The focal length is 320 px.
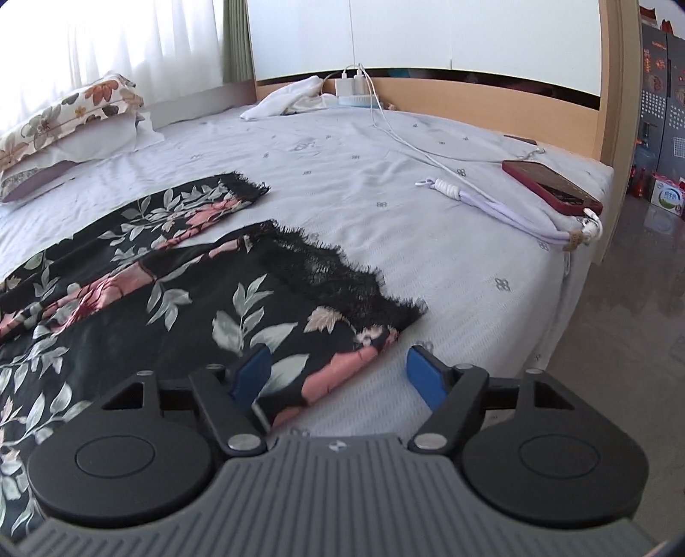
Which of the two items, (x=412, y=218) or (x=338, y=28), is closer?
(x=412, y=218)

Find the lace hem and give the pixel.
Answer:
(343, 279)

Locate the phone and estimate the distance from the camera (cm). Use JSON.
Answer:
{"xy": [552, 184], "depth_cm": 33.4}

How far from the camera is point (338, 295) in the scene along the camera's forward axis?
0.689ft

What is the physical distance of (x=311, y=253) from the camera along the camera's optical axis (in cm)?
25.3

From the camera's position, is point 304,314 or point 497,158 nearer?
point 304,314

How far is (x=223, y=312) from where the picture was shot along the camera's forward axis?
8.13 inches

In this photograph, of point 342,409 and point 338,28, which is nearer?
point 342,409

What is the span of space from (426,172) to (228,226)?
246mm

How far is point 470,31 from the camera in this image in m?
0.574

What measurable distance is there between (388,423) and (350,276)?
11.3cm

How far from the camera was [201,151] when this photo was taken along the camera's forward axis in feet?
2.182

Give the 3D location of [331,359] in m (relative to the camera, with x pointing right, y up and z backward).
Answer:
(-0.005, -0.048, -0.167)

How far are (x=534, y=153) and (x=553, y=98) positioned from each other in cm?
20.2

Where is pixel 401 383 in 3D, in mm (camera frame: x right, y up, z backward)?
(32, -57, -153)

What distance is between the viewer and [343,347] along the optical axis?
173mm

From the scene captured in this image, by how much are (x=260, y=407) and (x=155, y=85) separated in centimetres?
176.4

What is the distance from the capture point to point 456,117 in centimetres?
72.8

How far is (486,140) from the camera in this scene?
543 millimetres
